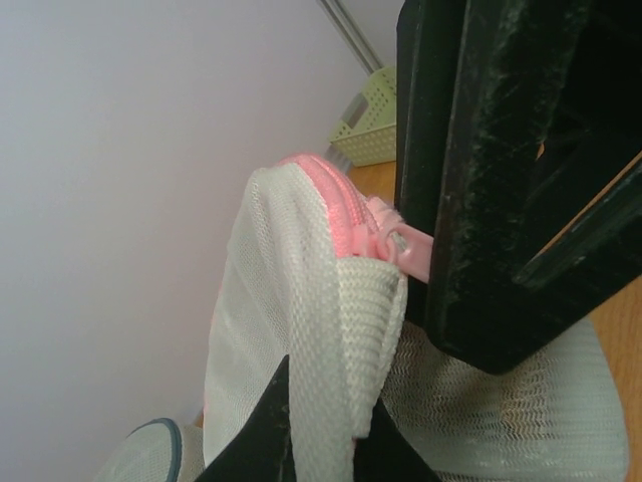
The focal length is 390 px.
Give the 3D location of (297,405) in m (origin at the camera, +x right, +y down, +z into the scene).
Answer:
(-0.003, 0.028, 0.066)

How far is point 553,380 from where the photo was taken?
10.1 centimetres

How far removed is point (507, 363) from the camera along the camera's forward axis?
73mm

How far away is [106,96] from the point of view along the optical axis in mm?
548

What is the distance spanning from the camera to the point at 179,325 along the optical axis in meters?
0.61

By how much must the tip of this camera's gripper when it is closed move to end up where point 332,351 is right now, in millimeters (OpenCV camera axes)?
(2, -14, -29)

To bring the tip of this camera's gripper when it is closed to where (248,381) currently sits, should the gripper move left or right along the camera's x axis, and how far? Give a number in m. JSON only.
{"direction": "left", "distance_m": 0.027}

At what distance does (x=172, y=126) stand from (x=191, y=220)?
0.15m

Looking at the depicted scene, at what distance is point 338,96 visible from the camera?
0.82 m

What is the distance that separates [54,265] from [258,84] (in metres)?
0.44

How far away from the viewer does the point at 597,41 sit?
0.219ft

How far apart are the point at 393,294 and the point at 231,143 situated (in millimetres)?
637

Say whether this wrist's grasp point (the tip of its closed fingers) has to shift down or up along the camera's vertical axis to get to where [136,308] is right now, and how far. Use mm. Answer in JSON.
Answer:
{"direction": "down", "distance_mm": 70}

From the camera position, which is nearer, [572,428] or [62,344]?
[572,428]

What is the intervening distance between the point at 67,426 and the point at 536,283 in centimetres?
63.7

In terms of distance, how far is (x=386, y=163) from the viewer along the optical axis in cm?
72.2

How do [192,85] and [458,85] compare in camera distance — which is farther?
[192,85]

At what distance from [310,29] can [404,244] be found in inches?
31.88

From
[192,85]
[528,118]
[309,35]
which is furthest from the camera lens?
[309,35]

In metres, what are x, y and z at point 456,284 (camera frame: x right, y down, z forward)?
(0.025, 0.008, 0.070)

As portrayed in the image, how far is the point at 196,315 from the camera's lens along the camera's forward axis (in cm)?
62.9

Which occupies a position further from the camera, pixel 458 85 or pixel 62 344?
pixel 62 344

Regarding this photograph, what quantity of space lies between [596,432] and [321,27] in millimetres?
847

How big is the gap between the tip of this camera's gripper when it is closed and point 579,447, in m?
0.07

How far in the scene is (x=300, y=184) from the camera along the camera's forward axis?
95mm

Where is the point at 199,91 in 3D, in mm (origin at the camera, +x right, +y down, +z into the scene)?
(-192, -236, 633)

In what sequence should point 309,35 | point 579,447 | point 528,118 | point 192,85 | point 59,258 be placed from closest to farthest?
point 528,118 < point 579,447 < point 59,258 < point 192,85 < point 309,35
